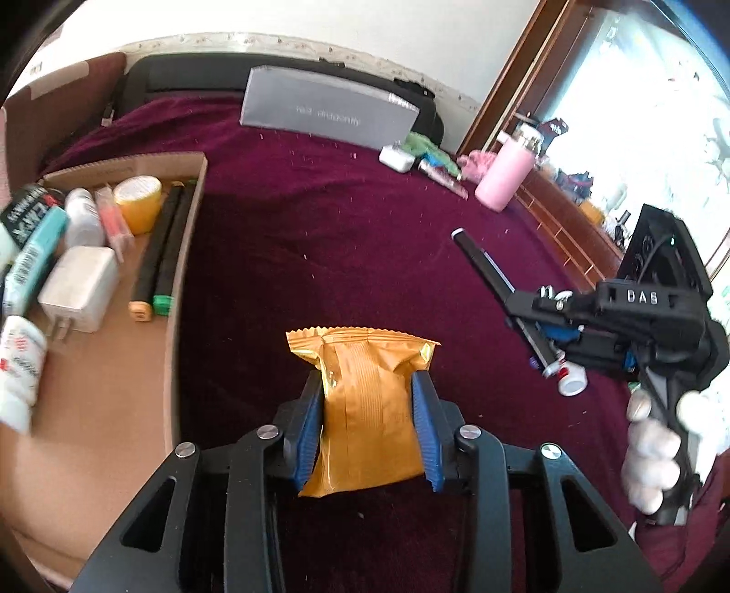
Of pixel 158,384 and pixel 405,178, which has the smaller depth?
pixel 158,384
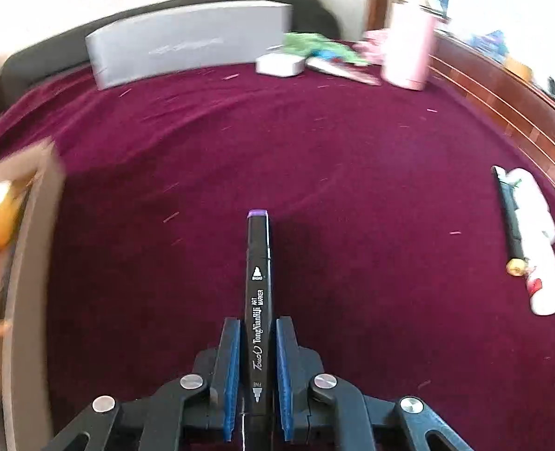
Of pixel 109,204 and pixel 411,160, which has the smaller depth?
pixel 109,204
